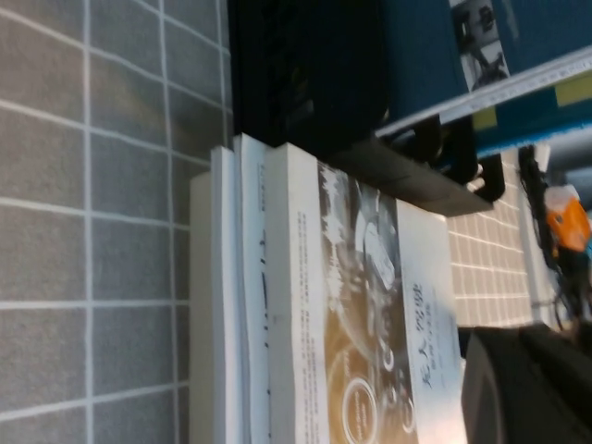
Of the two, the point at <179, 349> and the point at <27, 287>, the farther is the point at <179, 349>.
Seen from the camera, of the point at <499, 13> and the point at <251, 115> the further one is the point at <251, 115>.
In camera coordinates, the point at <249, 227> has a depth of 10.1 in.
Of the point at <132, 203> and the point at <572, 425>, the one sitting further away is the point at <132, 203>.
